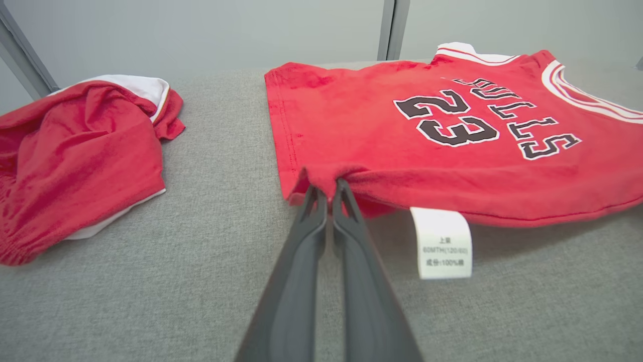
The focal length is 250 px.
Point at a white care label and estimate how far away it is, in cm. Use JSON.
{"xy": [441, 243], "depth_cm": 10.6}
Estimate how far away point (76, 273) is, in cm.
15.5
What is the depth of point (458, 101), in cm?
28.0
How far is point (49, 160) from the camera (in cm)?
16.9
